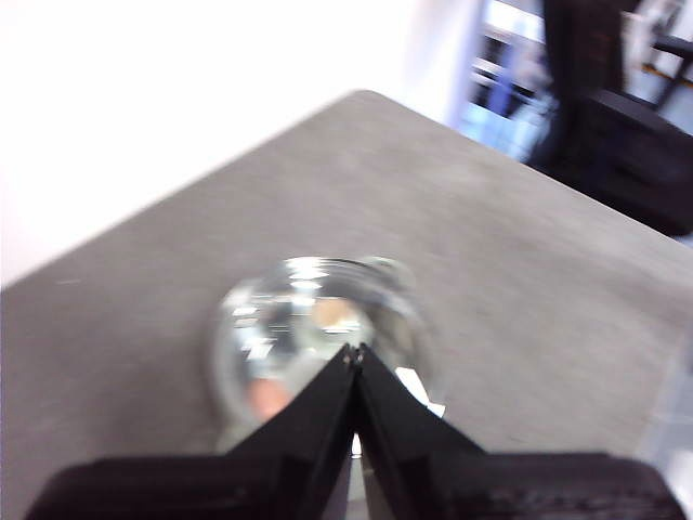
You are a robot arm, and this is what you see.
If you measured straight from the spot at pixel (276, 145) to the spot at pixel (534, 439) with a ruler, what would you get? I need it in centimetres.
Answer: 67.7 cm
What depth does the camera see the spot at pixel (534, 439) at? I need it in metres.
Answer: 0.608 m
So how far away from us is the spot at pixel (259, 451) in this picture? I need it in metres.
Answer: 0.079 m
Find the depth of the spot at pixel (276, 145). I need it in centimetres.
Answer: 95.8 cm
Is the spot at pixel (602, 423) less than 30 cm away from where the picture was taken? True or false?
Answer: false
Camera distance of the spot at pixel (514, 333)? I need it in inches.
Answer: 27.9 in
